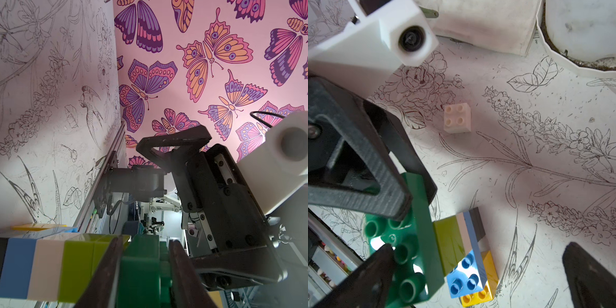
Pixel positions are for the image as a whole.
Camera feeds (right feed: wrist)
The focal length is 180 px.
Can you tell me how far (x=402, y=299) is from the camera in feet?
0.306

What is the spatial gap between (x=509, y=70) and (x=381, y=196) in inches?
8.69

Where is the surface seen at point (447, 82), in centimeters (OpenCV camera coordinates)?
(-2.0, -10.0, 27.4)

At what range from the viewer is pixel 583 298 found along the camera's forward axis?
0.078 meters

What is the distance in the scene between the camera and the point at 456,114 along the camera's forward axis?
0.239 m

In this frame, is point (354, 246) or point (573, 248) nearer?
point (573, 248)

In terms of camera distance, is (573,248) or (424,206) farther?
(424,206)

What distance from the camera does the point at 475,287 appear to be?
15.9cm

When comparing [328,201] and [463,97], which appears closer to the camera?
[328,201]

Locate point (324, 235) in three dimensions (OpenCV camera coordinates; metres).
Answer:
(-0.209, 0.117, 0.303)

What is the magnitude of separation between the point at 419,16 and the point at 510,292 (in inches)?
10.14

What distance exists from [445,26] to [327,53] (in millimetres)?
211

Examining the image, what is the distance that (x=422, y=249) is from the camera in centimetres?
10.0

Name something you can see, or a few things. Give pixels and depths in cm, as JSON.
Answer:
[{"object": "dark green brick", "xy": [417, 238], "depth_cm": 10.0}, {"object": "loose white lego brick", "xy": [458, 117], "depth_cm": 23.7}]

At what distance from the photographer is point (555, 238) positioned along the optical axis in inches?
7.66

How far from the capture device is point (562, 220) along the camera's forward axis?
0.195 metres

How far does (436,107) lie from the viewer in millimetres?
274

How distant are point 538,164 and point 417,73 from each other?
0.735ft
